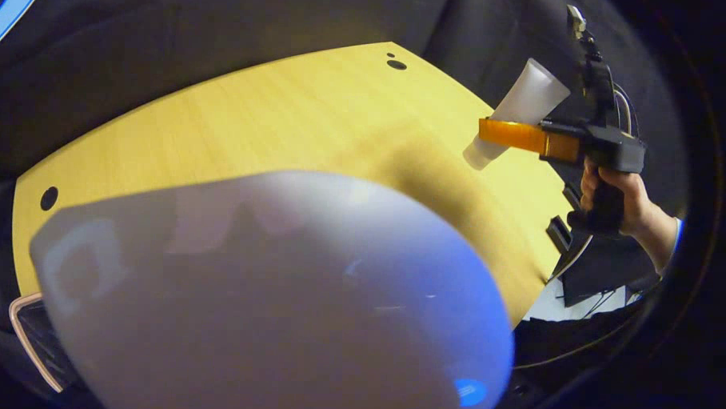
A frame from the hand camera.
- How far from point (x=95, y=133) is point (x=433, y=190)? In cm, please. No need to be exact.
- About 65cm.
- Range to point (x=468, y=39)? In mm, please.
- Around 696mm.
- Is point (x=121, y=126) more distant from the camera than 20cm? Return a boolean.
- True
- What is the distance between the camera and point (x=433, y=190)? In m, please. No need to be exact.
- Roughly 0.42m.
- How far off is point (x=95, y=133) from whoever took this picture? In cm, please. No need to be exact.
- Point (x=95, y=133) sits about 27cm away.
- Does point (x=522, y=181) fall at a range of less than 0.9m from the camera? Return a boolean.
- True
